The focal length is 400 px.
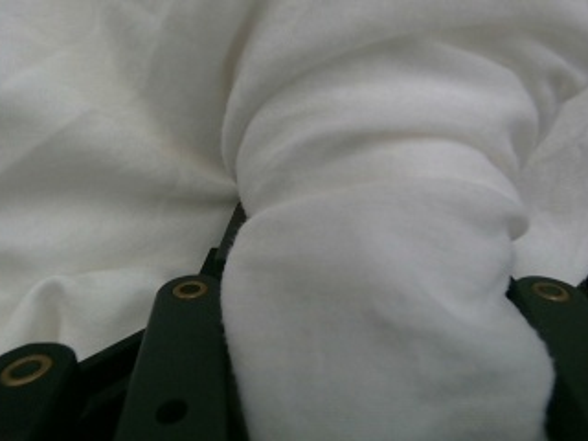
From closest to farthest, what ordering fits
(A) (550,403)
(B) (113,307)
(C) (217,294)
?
(A) (550,403), (C) (217,294), (B) (113,307)

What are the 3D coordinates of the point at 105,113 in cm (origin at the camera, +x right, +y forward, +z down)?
(-7.8, 16.6, -4.4)

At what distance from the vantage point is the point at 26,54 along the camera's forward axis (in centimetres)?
16.7

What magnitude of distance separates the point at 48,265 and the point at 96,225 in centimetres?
2.4

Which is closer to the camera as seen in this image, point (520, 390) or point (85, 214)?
point (520, 390)

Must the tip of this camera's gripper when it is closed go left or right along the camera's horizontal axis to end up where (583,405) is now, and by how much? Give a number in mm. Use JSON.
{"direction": "right", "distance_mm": 27}

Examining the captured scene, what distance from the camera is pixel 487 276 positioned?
0.072m

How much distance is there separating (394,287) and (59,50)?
176mm

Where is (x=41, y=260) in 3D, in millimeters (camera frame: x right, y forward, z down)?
(-102, 162, 16)

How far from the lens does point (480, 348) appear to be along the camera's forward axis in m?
0.062

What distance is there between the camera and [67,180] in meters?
0.166

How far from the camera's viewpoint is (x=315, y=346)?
0.218ft

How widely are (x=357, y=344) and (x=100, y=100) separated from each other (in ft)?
0.507

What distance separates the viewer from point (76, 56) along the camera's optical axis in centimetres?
16.9

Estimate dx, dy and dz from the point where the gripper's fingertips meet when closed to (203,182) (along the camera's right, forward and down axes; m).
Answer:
(-0.050, 0.057, -0.018)

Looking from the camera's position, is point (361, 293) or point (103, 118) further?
point (103, 118)

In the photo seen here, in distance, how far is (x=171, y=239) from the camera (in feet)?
0.561

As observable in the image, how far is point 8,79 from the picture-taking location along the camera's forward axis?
0.162 m

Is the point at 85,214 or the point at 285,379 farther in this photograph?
the point at 85,214

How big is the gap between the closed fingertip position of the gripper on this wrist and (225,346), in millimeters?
52

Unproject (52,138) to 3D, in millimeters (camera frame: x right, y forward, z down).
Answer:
(-97, 162, -33)

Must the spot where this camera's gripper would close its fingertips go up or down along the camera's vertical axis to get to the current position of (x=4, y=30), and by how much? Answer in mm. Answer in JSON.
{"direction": "up", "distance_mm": 81}

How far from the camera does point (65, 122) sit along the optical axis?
16.3cm

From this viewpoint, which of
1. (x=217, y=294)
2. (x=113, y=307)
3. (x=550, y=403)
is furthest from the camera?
(x=113, y=307)
